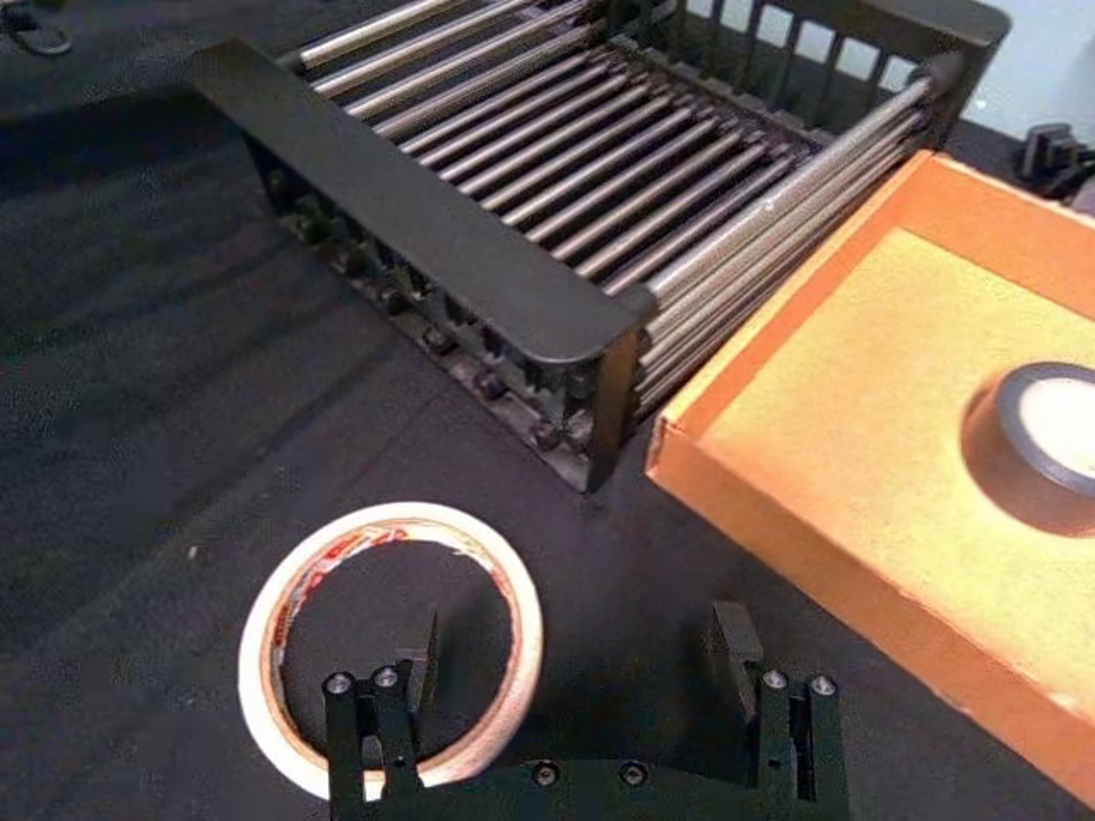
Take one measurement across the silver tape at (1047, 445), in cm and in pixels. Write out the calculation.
True span ≈ 5.8 cm
Opposite edges: (1029, 365), (1029, 524)
Apparent span = 524 - 365 = 159 px
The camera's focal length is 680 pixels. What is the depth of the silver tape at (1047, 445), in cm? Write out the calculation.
Depth = focal length * true span / apparent span = 680 * 5.8 / 159 = 24.8 cm
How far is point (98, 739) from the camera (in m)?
0.200
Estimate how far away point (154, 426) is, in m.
0.266
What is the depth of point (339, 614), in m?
0.223
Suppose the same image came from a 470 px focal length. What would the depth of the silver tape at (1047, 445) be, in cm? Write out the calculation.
Depth = focal length * true span / apparent span = 470 * 5.8 / 159 = 17.1 cm
